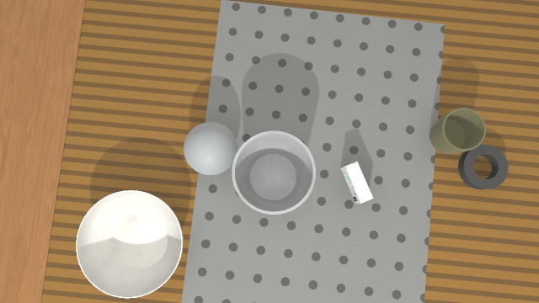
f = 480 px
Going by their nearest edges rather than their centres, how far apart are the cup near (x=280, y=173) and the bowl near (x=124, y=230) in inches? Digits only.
3.2
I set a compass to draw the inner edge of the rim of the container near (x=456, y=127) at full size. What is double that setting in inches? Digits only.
1.9
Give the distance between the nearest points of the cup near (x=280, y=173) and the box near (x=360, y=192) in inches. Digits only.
1.9
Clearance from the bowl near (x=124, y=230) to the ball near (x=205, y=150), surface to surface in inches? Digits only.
2.1
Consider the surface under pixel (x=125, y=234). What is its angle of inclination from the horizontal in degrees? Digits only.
0
